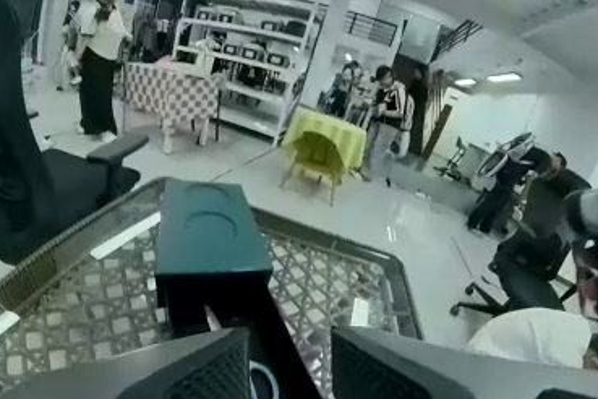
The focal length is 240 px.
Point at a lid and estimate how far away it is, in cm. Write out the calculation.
Position in the image: (211, 226)
Edges: (161, 228), (257, 226)
Size in the image = sqrt((257 - 161)**2 + (228 - 226)**2) = 96 px
Real size ~ 14.3 cm
Distance from the camera = focal length * real size / size in the image = 240 * 14.3 / 96 = 35.8 cm
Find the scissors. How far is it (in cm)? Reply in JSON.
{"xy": [260, 393], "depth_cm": 24.6}
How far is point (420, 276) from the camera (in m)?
1.691
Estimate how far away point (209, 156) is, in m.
2.400
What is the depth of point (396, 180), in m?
3.447
